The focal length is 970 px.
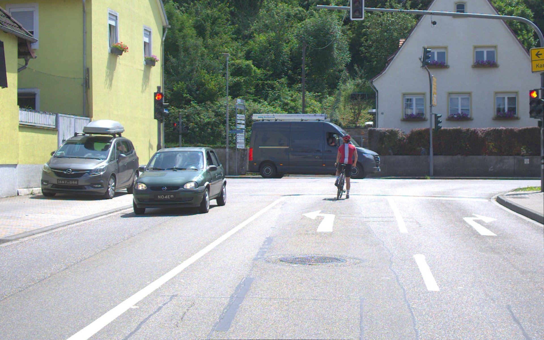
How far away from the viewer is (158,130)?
3694 centimetres

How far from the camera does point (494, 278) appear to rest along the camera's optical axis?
443 inches

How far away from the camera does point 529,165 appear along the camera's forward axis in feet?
161

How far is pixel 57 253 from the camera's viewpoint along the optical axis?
13.6 metres

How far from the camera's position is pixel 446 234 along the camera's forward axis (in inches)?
653

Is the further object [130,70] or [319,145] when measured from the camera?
[319,145]

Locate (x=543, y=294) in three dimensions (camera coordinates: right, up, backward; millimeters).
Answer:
(2843, -1324, -10108)

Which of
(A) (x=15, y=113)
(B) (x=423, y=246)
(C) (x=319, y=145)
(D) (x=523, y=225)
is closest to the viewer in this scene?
(B) (x=423, y=246)

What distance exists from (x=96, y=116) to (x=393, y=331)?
23.9 meters

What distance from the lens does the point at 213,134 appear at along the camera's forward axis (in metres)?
54.4

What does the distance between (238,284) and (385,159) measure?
4055cm

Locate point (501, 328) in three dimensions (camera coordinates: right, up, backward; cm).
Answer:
(196, -137, -822)

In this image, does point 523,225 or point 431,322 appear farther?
point 523,225

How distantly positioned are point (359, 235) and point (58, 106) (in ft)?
58.1

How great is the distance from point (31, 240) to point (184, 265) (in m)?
4.44

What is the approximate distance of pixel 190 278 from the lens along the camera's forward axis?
1096cm

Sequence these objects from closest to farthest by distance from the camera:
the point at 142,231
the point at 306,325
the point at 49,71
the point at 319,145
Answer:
the point at 306,325, the point at 142,231, the point at 49,71, the point at 319,145

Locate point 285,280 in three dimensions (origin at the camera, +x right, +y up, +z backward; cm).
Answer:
(17, -126, -1078)

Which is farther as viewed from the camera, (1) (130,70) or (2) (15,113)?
(1) (130,70)

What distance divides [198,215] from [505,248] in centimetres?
764

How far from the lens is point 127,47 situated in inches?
1287

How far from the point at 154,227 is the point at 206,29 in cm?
5783

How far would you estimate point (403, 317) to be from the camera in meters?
8.80
